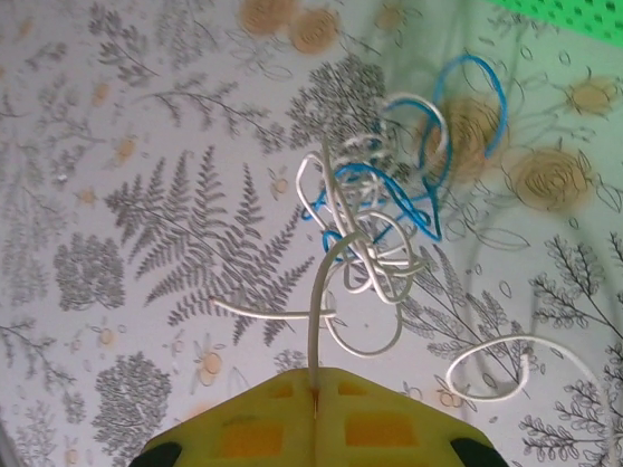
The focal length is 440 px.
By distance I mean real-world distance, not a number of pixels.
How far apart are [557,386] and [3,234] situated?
37.1 cm

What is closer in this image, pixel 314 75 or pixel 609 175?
pixel 609 175

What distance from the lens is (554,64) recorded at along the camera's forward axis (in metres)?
0.185

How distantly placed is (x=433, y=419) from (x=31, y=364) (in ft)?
1.001

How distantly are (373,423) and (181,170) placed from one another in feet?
0.731

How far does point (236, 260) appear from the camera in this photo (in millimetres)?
234

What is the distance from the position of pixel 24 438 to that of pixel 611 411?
1.059 ft

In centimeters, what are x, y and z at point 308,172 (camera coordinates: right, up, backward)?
(-0.2, 3.2, -22.6)

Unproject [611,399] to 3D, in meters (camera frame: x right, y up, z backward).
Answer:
(0.108, -0.059, -0.156)

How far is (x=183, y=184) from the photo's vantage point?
26.1cm

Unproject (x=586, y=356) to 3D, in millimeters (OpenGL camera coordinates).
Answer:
(102, -46, -162)

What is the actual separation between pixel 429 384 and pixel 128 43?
0.297 m

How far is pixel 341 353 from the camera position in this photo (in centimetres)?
20.1

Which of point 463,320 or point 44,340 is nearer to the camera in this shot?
point 463,320

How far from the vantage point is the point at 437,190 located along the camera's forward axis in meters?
0.196

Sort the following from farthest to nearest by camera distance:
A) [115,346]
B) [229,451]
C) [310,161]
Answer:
[115,346], [310,161], [229,451]

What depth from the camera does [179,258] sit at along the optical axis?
0.251 meters

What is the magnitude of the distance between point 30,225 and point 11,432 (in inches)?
5.54

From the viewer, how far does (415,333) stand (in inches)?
7.43

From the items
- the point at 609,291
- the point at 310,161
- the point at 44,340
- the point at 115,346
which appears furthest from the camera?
the point at 44,340

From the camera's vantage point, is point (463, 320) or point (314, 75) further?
point (314, 75)

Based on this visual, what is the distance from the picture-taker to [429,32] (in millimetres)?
212

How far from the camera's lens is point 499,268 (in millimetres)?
180
